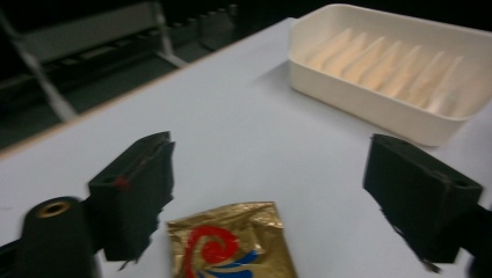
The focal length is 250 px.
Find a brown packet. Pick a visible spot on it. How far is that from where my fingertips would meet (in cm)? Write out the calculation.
Where the fingertips would meet: at (267, 155), depth ≈ 11.4 cm
Brown packet: at (228, 240), depth ≈ 19.9 cm
Ahead = object depth - fingertip depth = 19.9 - 11.4 = 8.5 cm
Right of the fingertips ≈ -2.4 cm
Down from the fingertips ≈ 7.3 cm
Straight-line distance = √(ahead² + right² + down²) = √(8.5² + (-2.4)² + 7.3²) = 11.5 cm
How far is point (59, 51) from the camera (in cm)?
137.5
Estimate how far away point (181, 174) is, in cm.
27.6
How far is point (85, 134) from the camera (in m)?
0.326
